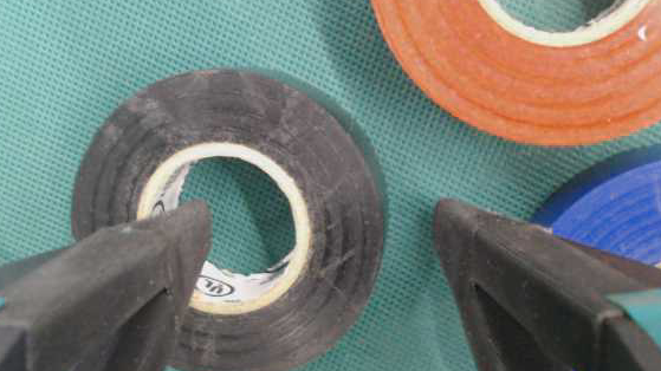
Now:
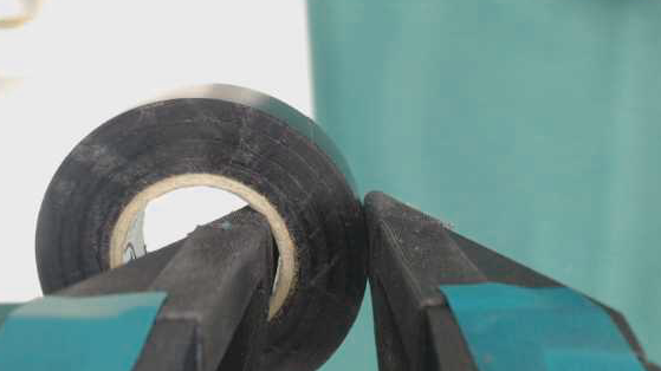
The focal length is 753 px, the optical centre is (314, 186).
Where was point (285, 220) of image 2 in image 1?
moved
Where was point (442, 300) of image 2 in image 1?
on the gripper
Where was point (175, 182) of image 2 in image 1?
moved
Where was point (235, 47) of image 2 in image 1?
out of view
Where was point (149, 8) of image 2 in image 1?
out of view
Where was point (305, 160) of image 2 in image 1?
moved
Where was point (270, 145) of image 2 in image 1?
moved
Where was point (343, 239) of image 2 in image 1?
moved
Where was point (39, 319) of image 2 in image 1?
moved
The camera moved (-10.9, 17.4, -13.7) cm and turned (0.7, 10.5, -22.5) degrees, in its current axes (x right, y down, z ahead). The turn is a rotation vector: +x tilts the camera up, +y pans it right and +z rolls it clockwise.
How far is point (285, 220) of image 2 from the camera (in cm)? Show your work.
In image 1: it moved, so can't triangulate
Depth by eye ≈ 14.4 cm
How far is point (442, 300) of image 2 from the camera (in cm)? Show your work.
In image 1: it moves with the camera, so can't triangulate
Depth by eye ≈ 9.5 cm
